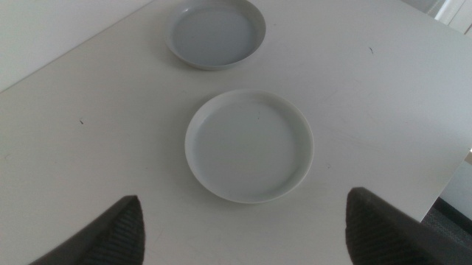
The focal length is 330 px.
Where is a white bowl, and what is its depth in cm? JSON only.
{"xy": [249, 144], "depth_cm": 50.8}
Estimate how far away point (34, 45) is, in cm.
55.0
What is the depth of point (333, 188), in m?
0.478
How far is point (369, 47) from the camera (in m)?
0.640
